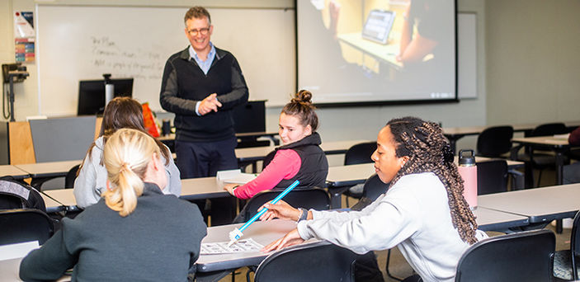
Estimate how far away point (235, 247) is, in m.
2.00
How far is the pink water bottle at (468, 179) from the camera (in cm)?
235.9
